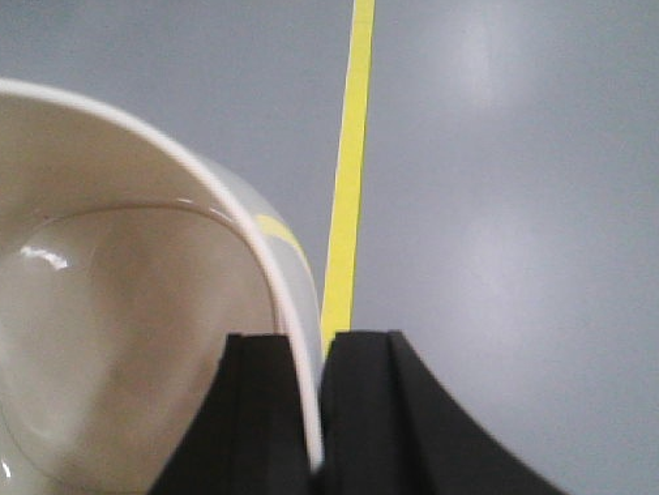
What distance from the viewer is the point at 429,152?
1.455 metres

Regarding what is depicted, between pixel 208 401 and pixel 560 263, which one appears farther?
pixel 560 263

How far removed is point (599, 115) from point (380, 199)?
2.054 ft

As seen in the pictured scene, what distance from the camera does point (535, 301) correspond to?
4.253 feet

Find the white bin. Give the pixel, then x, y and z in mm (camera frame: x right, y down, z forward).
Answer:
(68, 344), at (-82, 30, 203)

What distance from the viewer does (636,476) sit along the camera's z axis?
1.093 metres

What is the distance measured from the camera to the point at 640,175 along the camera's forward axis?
144.3cm

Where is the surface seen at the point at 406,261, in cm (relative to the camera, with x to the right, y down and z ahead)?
(14.9, 2.7, 126.2)

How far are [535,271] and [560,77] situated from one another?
1.789 ft

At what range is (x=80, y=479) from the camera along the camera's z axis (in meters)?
0.201

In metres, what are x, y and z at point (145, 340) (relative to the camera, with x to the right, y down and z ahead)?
(-0.058, 0.029, 0.206)

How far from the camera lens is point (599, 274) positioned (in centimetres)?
132.8

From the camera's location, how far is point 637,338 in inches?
50.23

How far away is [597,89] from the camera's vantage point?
1.563 m

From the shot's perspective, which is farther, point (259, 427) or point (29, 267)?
point (29, 267)

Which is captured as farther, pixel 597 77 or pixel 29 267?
pixel 597 77

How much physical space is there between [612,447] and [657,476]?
0.074 m

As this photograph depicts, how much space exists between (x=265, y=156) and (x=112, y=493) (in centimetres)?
119.2
